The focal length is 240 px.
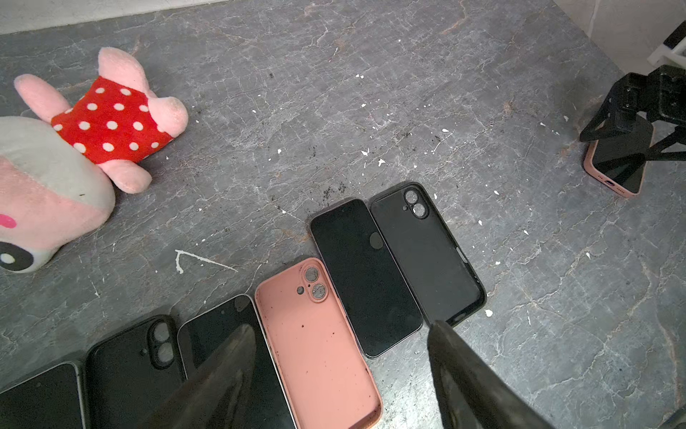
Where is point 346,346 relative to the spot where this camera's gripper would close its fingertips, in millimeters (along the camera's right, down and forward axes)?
(4, 79, 140)

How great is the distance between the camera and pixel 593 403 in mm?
239

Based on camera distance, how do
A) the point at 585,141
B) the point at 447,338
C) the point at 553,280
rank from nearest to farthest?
the point at 447,338
the point at 553,280
the point at 585,141

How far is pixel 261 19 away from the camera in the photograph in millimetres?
395

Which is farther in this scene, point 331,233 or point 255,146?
point 255,146

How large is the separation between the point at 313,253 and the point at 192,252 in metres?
0.13

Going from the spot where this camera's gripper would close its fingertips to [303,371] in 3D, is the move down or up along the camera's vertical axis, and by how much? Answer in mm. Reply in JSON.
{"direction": "down", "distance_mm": 95}

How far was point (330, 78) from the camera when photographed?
1.184 feet

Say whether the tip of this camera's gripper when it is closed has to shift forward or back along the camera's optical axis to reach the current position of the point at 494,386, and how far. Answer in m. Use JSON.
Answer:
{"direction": "back", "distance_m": 0.032}

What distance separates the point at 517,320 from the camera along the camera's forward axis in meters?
0.26

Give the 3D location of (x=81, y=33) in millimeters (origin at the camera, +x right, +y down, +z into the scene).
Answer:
(-386, -237, 354)

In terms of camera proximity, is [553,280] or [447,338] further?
[553,280]

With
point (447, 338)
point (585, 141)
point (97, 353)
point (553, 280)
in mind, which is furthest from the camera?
point (585, 141)

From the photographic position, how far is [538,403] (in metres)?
0.23

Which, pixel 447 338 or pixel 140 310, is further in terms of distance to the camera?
pixel 140 310

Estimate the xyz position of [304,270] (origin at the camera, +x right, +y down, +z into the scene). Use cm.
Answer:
(-4.0, 6.5, 25.7)

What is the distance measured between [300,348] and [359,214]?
0.472 feet

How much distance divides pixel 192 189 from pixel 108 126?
0.295 ft

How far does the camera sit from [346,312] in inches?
9.67

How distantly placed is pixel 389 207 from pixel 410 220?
29mm

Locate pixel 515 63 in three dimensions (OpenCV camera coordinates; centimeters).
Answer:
(29.8, -22.8, 41.2)

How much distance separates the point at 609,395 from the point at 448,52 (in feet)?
1.51

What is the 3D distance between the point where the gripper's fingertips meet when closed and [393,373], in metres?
0.18

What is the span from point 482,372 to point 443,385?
2.3cm

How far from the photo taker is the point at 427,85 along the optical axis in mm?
374

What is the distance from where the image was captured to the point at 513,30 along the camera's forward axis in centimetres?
44.4

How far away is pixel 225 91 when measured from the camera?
336 millimetres
